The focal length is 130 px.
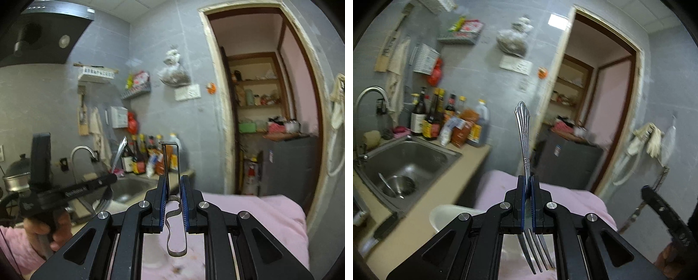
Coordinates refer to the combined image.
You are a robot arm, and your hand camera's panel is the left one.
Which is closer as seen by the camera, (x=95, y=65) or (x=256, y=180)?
(x=95, y=65)

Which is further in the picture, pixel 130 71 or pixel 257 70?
pixel 257 70

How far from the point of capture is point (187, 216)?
72 millimetres

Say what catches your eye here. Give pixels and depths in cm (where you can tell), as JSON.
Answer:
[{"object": "fork handle", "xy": [119, 154]}, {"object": "metal peeler", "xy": [172, 164], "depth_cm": 82.8}, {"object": "doorway", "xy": [270, 118], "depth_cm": 151.3}]

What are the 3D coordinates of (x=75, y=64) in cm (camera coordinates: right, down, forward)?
(-59.5, -47.4, 56.4)

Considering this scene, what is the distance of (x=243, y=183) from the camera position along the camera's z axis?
157.1 centimetres

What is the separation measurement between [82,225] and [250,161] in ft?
6.33

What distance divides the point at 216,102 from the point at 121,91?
0.77 m

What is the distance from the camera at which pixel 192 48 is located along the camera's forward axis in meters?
0.75

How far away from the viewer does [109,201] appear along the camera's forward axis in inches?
7.60

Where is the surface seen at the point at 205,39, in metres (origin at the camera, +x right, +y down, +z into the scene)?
(0.221, -0.688, 0.699)

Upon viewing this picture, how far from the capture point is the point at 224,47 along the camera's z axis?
1631 mm

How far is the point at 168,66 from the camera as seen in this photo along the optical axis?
79.2 cm

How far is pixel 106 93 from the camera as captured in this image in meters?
0.90

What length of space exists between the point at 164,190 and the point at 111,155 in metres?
0.86

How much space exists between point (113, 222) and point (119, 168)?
98.9 centimetres

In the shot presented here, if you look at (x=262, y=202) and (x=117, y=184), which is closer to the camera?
(x=262, y=202)

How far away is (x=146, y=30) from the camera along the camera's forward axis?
36.56 inches
